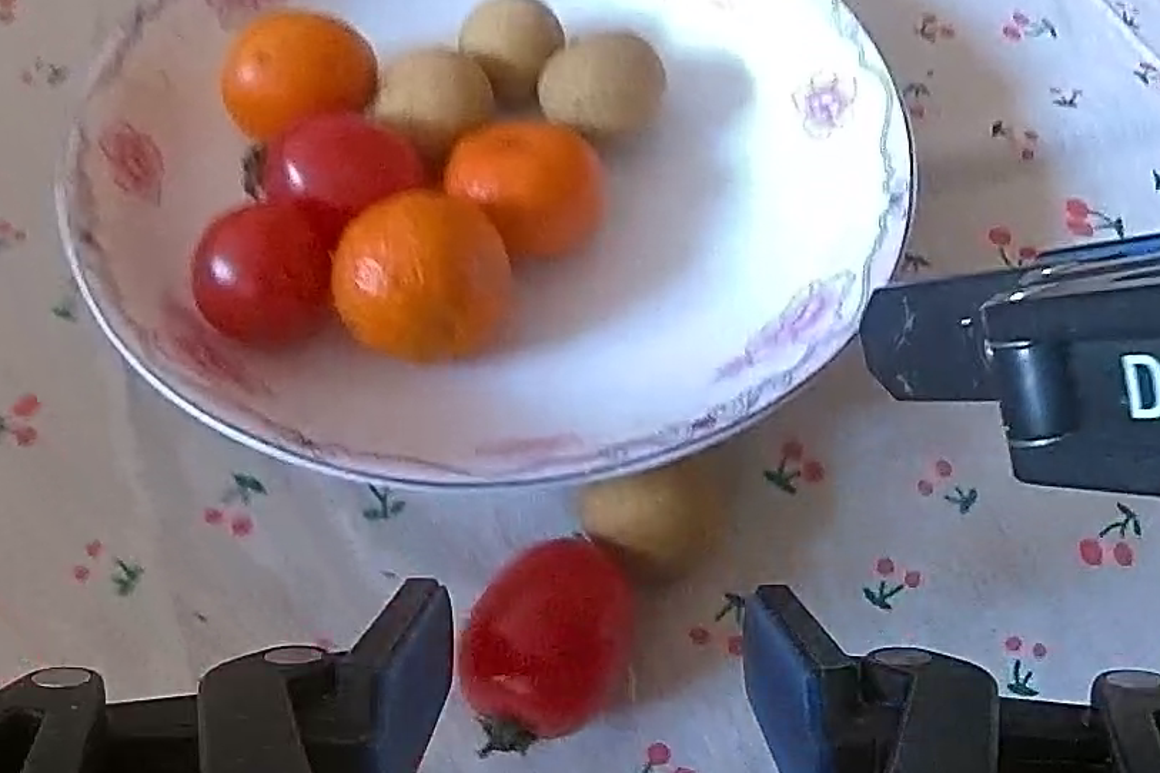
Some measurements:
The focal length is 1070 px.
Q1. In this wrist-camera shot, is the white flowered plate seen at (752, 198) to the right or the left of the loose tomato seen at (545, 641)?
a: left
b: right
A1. b

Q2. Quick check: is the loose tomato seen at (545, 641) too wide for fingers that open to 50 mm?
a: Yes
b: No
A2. b

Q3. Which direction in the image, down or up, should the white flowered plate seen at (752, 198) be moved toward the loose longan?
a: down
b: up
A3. a

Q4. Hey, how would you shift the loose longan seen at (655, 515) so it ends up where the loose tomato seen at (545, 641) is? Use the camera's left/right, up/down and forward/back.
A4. 19 mm to the left / 19 mm down / 18 mm back

